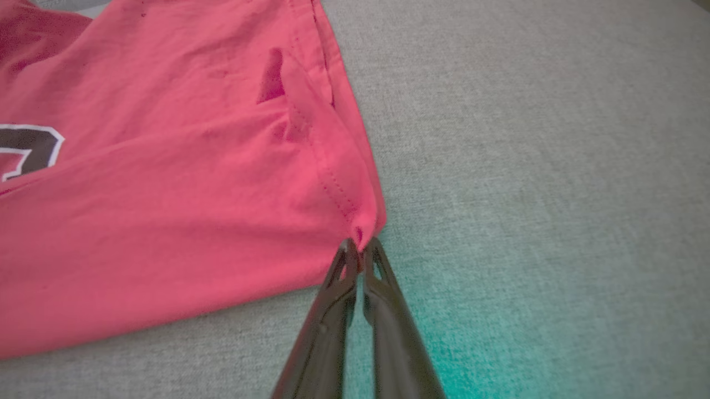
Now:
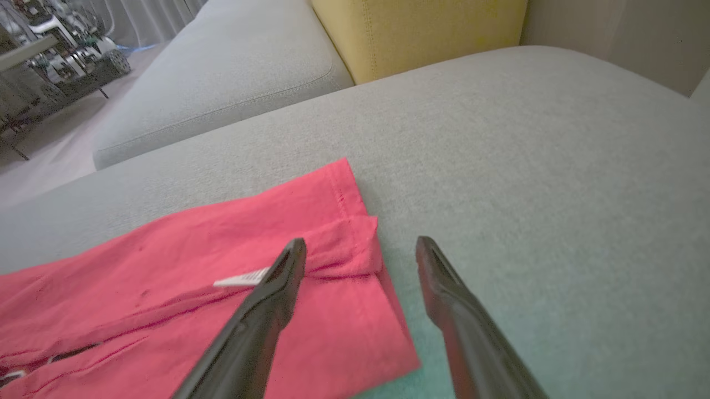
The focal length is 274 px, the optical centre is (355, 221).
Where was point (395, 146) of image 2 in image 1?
[411, 44]
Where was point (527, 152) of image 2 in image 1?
[599, 83]
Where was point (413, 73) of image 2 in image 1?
out of view
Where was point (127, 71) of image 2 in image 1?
out of view
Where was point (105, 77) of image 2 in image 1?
out of view
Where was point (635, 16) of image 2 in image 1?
out of view
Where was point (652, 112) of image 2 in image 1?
out of view
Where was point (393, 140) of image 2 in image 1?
[410, 35]
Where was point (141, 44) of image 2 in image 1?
out of view
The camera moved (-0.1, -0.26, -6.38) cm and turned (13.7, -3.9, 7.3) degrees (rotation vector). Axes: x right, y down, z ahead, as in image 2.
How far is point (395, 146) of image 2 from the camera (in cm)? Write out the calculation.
Same point in image 1: (411, 44)
Lens distortion: small
Without the rotation = (411, 44) rotated by (-13.7, 3.9, -7.3) degrees = (406, 118)
Parallax in y = 118 − 146 = -28 px
Pixels from centre = 118 − 221 = -103 px
Depth = (focal length × move down − pixels from centre × move ahead) ÷ parallax = (274 × (-0.26) − (-103) × (-6.38)) ÷ (-28) = (-71.24 − 657.14) ÷ (-28) = -728.38 ÷ (-28) = 26.0 cm
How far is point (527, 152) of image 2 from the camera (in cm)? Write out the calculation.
Same point in image 1: (599, 83)
Lens distortion: too large to triangulate
Estimated depth ≈ 21.6 cm
